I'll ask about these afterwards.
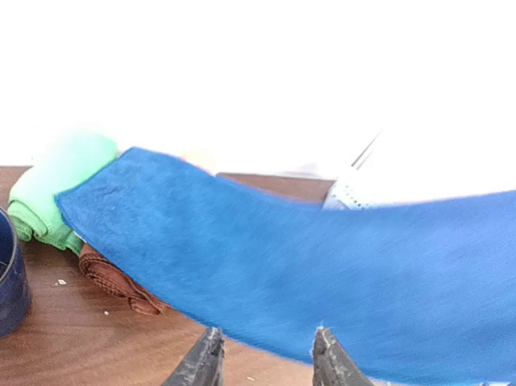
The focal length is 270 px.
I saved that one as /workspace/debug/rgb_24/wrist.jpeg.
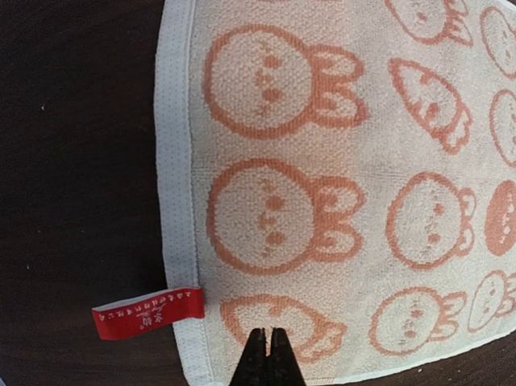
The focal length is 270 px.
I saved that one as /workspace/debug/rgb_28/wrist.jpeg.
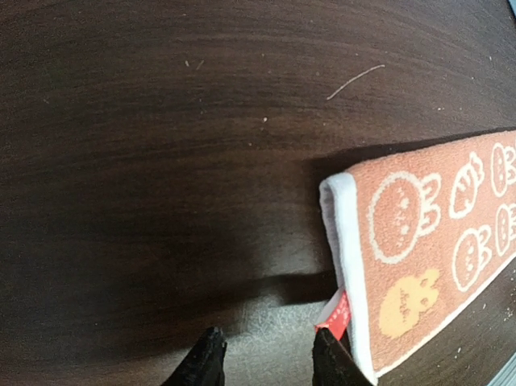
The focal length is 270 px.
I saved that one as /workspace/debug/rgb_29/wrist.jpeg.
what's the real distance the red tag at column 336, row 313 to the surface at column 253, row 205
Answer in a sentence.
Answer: The distance of the red tag at column 336, row 313 from the surface at column 253, row 205 is about 62 mm.
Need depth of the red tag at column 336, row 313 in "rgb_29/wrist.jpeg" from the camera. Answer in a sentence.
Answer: Relative to the camera, the red tag at column 336, row 313 in "rgb_29/wrist.jpeg" sits at a depth of 113 mm.
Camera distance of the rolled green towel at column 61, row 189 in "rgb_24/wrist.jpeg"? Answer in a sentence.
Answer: The rolled green towel at column 61, row 189 in "rgb_24/wrist.jpeg" is at a depth of 221 mm.
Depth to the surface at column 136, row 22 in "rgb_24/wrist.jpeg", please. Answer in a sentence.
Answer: The camera sees the surface at column 136, row 22 in "rgb_24/wrist.jpeg" at a depth of 254 mm.
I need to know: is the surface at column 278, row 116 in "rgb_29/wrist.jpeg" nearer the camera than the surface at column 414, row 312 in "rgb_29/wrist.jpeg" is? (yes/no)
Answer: yes
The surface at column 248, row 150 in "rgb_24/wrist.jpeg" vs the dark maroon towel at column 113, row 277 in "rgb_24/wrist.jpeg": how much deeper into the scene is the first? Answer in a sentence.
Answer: How much farther the surface at column 248, row 150 in "rgb_24/wrist.jpeg" is than the dark maroon towel at column 113, row 277 in "rgb_24/wrist.jpeg" from the camera: 324 mm.
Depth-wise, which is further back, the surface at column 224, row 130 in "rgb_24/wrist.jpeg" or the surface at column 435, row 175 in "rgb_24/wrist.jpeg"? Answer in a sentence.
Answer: Of the surface at column 224, row 130 in "rgb_24/wrist.jpeg" and the surface at column 435, row 175 in "rgb_24/wrist.jpeg", the one with the larger depth is the surface at column 435, row 175 in "rgb_24/wrist.jpeg".
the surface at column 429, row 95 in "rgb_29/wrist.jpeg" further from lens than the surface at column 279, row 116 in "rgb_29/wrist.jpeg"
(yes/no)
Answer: yes
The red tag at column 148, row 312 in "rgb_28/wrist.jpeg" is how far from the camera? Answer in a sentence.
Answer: The camera's distance to the red tag at column 148, row 312 in "rgb_28/wrist.jpeg" comes out to 101 mm.
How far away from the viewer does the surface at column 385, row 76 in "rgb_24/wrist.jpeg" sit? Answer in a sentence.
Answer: By my estimate, the surface at column 385, row 76 in "rgb_24/wrist.jpeg" is 570 mm from the camera.
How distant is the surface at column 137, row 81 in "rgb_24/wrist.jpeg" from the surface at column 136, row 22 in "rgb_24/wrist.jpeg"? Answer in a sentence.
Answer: Measured point to point, the surface at column 136, row 22 in "rgb_24/wrist.jpeg" and the surface at column 137, row 81 in "rgb_24/wrist.jpeg" are 83 mm apart.
